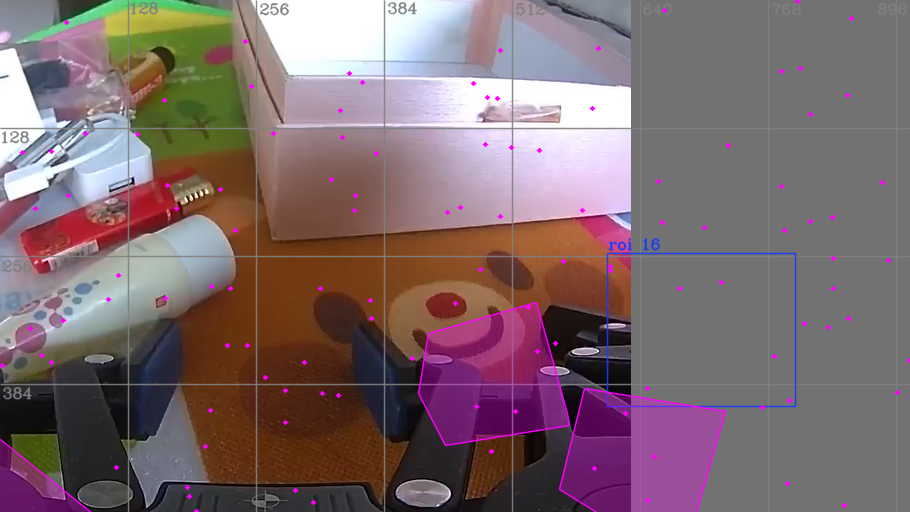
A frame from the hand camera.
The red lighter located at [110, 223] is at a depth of 19.5 centimetres.
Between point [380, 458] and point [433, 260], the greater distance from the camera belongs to point [433, 260].
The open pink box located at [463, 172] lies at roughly 20.6 centimetres from the camera.
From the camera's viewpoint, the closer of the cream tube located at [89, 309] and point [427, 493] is point [427, 493].
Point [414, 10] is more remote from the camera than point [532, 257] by 13.2 centimetres.
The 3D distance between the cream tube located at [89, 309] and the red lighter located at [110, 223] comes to 6.7 centimetres.
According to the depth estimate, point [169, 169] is 24.4 centimetres from the camera.
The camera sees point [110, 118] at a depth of 22.0 centimetres.
